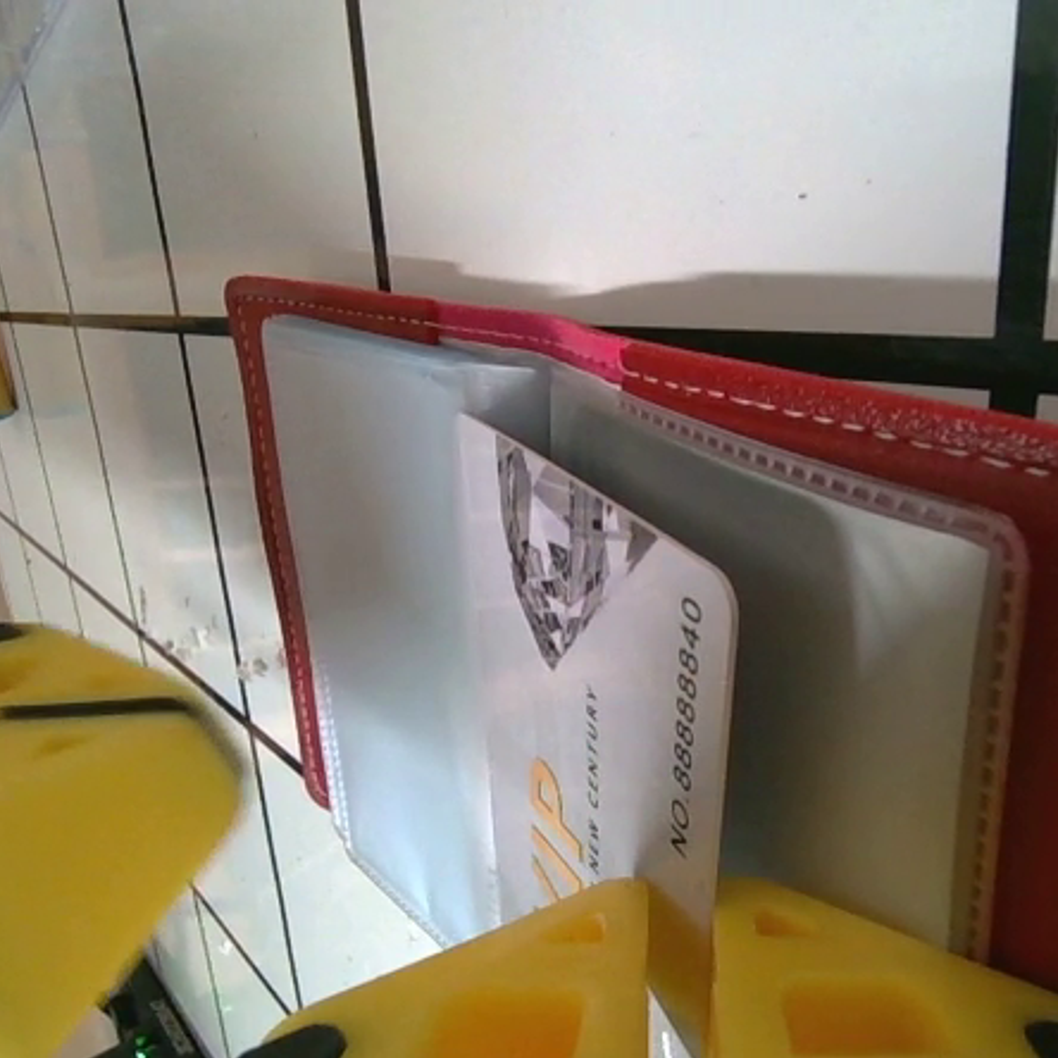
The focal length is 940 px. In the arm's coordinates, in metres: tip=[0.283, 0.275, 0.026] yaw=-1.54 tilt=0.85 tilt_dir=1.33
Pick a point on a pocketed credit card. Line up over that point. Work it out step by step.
Pocketed credit card: pixel (606, 625)
Where the gripper would land: (788, 867)
Gap right in the image ≈ -0.004 m
Gap up in the image ≈ 0.031 m
Image right, in the arm's axes = (cos(yaw), sin(yaw)) = (cos(-1.54), sin(-1.54)) = (0.031, -1.000)
Image up, in the arm's axes = (-sin(yaw), cos(yaw)) = (1.000, 0.031)
Move = gap right × image right + gap up × image up = -0.004 × (0.031, -1.000) + 0.031 × (1.000, 0.031) = (0.031, 0.005) m
New position = tip + move = (0.283, 0.275) + (0.031, 0.005) = (0.314, 0.280) m
Length of the move = √(0.031² + 0.005²) = 0.031 m
Lined up to begin with (within 0.02 m)? 0.031 ≥ 0.02, so no
